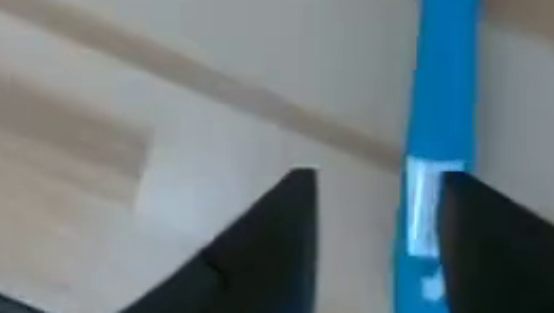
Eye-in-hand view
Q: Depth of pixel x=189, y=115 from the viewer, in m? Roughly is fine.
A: 0.17
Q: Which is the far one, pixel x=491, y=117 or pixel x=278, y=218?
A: pixel x=491, y=117
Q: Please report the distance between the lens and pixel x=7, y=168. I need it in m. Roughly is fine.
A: 0.19
